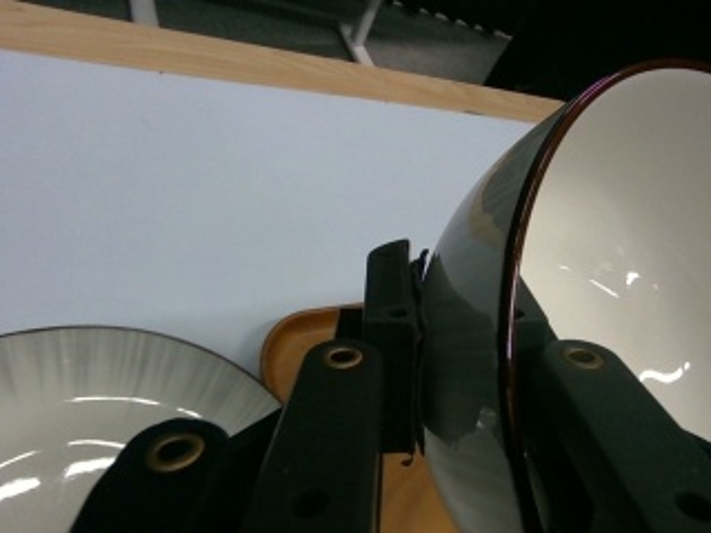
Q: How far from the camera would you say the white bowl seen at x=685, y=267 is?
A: 163 millimeters
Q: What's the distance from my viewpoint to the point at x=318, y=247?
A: 313 millimeters
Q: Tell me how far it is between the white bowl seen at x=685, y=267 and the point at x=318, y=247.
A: 206 millimeters
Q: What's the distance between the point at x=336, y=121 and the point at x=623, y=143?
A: 303 millimeters
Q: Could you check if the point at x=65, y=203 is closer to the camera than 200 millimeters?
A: no
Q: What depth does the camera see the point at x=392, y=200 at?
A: 372 millimeters
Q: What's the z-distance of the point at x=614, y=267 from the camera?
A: 166 millimeters
